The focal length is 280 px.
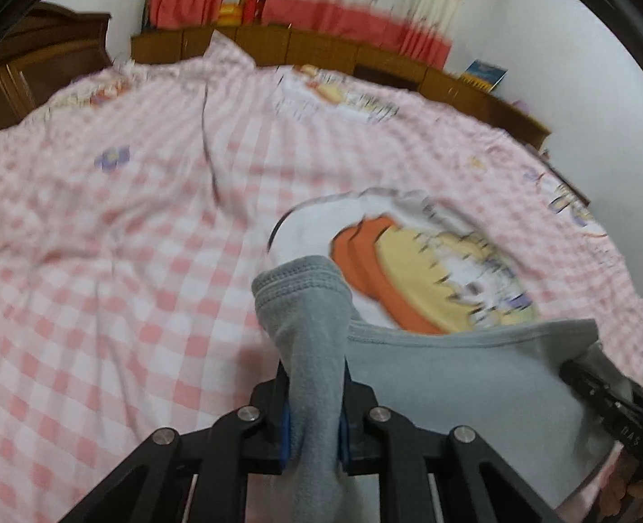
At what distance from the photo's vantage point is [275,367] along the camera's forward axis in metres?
0.161

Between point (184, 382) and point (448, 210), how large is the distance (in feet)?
1.150

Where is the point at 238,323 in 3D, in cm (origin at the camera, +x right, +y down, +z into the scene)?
(-5.7, 4.2, 18.1)

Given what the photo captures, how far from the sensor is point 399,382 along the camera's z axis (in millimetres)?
152

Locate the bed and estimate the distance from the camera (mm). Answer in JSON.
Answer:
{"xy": [94, 251], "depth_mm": 195}

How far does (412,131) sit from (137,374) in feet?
1.966

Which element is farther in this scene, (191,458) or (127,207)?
(127,207)

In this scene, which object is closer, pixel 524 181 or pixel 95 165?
pixel 95 165

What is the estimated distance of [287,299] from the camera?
4.11 inches

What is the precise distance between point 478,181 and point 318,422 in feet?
1.756

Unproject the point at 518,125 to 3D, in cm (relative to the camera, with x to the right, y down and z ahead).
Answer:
(153.7, -110.7, 156.1)

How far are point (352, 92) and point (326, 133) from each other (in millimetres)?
359

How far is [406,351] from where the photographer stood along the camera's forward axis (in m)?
0.165

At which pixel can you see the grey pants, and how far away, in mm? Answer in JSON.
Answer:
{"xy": [447, 378], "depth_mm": 155}

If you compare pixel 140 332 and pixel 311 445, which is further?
pixel 140 332

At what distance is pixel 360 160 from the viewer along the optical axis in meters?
0.375

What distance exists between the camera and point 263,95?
50.4 centimetres

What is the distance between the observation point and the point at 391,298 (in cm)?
21.3

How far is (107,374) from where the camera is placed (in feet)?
0.381
